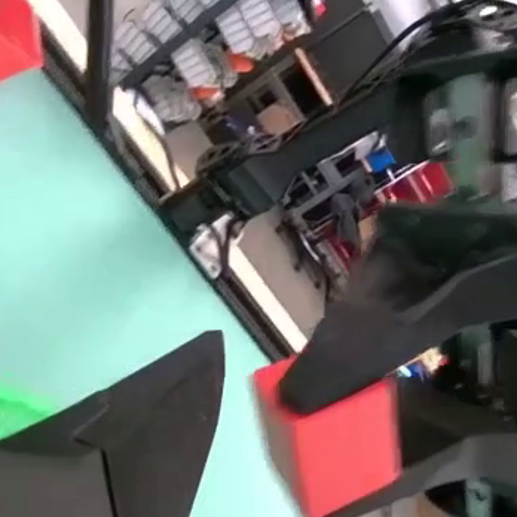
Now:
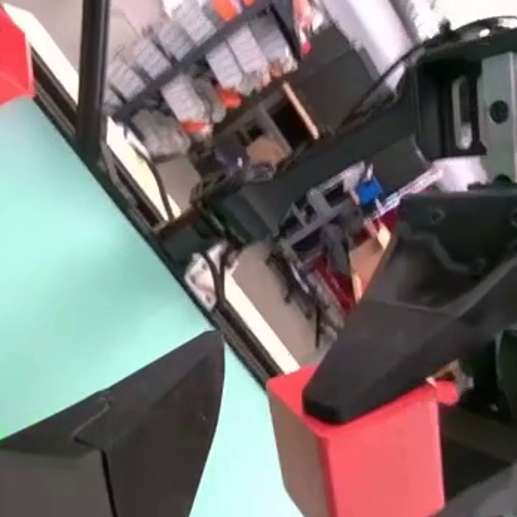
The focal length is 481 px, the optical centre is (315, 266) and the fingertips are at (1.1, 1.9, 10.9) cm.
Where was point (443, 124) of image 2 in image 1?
[418, 131]
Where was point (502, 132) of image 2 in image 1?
[468, 146]
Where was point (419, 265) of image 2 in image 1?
[391, 268]
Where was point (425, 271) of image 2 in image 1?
[396, 274]
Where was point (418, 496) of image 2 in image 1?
[374, 472]
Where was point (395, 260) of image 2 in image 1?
[371, 262]
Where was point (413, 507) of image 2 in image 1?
[370, 480]
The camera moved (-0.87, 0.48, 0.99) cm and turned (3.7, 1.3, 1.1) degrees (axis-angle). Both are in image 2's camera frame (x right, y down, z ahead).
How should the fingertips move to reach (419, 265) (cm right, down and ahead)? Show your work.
In image 1: (391, 268)
Lens distortion: small
Corrected for the turn = (391, 268) rotated by (-3.7, -1.3, -1.1) degrees = (380, 298)
Parallax in x = 380 - 419 = -39 px
Pixels from centre = 380 - 315 = 65 px
Depth = (focal length · move right - pixels from centre · move ahead) / parallax = (481 · (-0.87) - 65 · 0.99) / (-39) = (-418.47 - 64.35) / (-39) = -482.82 / (-39) = 12.4 cm
Right of the camera = (x - centre x) · depth / focal length = (419 - 315) · 12.4 / 481 = 2.7 cm
Down from the camera = (y - centre y) · depth / focal length = (265 - 266) · 12.4 / 481 = 0.0 cm
From the fingertips = (right, down, depth) - fingertips = (2.7, 0.0, 12.4) - (1.1, 1.9, 10.9) = (1.6, -1.9, 1.5) cm
Between the fingers? no
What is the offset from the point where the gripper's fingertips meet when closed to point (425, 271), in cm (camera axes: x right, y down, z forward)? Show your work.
In image 1: (396, 274)
Lens distortion: small
Corrected for the turn = (396, 274) rotated by (-3.7, -1.3, -1.1) degrees = (385, 304)
Parallax in x = 385 - 425 = -40 px
Pixels from centre = 385 - 315 = 70 px
Depth = (focal length · move right - pixels from centre · move ahead) / parallax = (481 · (-0.87) - 70 · 0.99) / (-40) = (-418.47 - 69.3) / (-40) = -487.77 / (-40) = 12.2 cm
Right of the camera = (x - centre x) · depth / focal length = (425 - 315) · 12.2 / 481 = 2.8 cm
Down from the camera = (y - centre y) · depth / focal length = (271 - 266) · 12.2 / 481 = 0.1 cm
From the fingertips = (right, down, depth) - fingertips = (2.8, 0.1, 12.2) - (1.1, 1.9, 10.9) = (1.7, -1.8, 1.3) cm
Between the fingers? no
